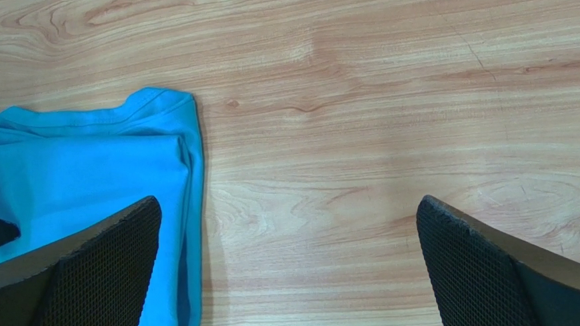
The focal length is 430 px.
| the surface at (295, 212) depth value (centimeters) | 31.4 |
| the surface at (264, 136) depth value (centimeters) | 32.6 |
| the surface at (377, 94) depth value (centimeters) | 30.3 |
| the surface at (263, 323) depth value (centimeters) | 31.4 |
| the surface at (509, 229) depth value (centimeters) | 27.2 |
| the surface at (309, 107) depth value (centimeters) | 31.7 |
